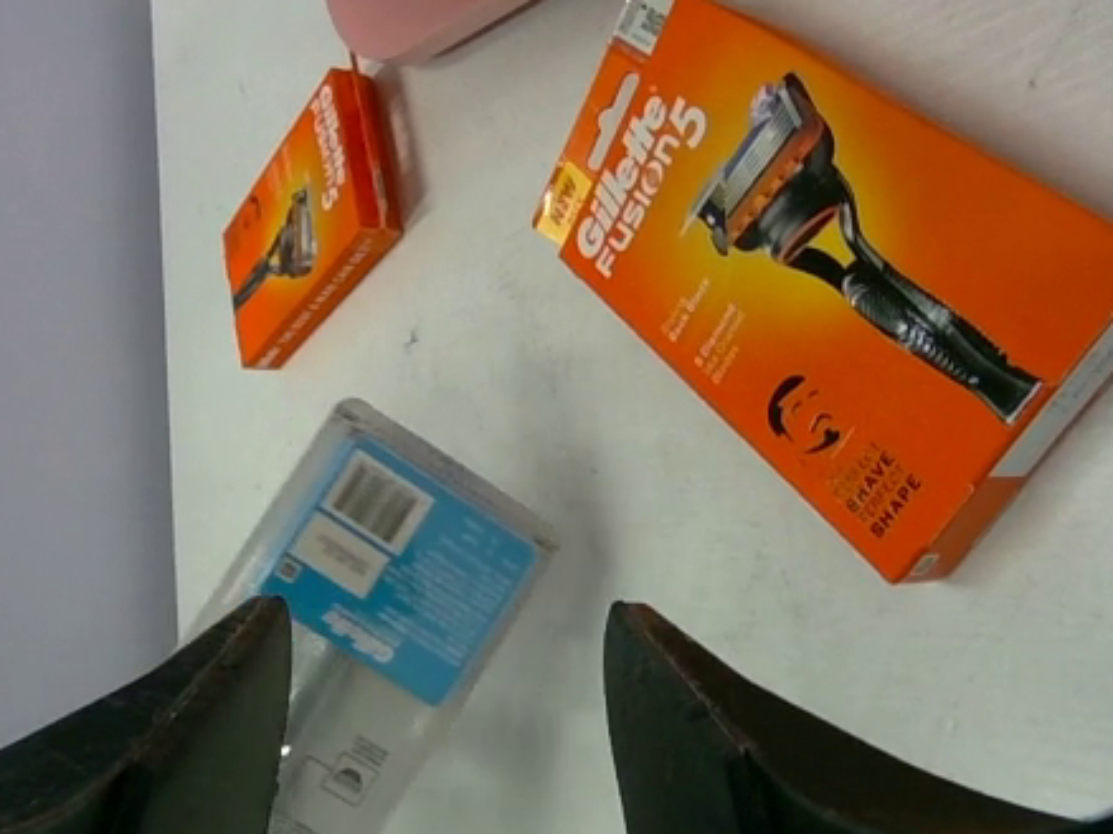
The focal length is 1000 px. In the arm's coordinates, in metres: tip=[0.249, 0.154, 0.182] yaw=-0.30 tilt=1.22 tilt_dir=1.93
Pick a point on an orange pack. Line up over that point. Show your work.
Orange pack: pixel (896, 310)
Going straight down, the gripper lands at: (1072, 546)
Offset right in the picture ≈ -0.032 m
Offset up in the picture ≈ 0.060 m
Picture right, in the arm's axes = (cos(yaw), sin(yaw)) = (cos(-0.30), sin(-0.30)) = (0.955, -0.296)
Picture up, in the arm's axes = (-sin(yaw), cos(yaw)) = (0.296, 0.955)
Move = offset right × picture right + offset up × picture up = -0.032 × (0.955, -0.296) + 0.060 × (0.296, 0.955) = (-0.013, 0.067) m
New position = tip + move = (0.249, 0.154) + (-0.013, 0.067) = (0.236, 0.221) m
Length of the move = √((-0.013)² + 0.067²) = 0.068 m
Already lined up (within 0.02 m)? 0.068 ≥ 0.02, so no
